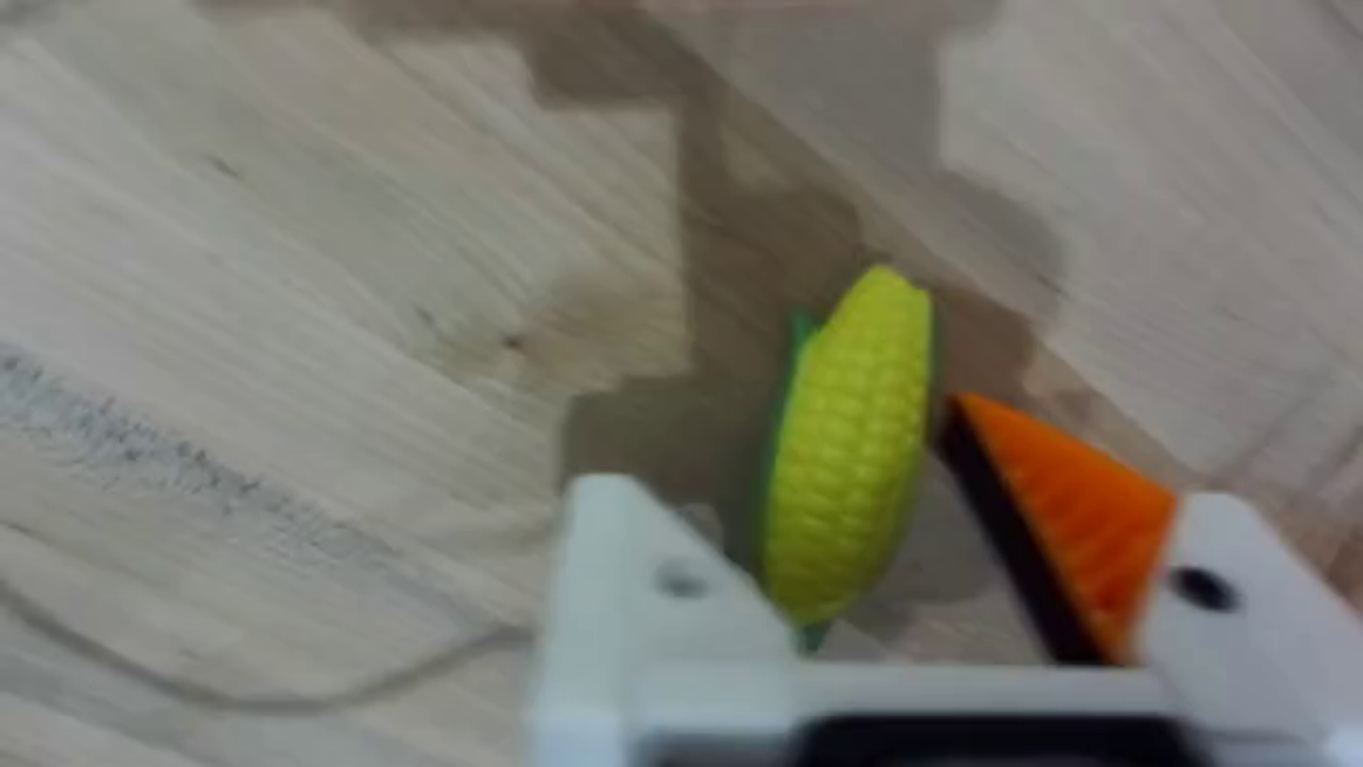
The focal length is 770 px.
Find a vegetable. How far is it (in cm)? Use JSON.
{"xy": [846, 444], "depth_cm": 16.9}
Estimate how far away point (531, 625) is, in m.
0.21
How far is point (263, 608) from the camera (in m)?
0.20
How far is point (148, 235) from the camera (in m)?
0.16
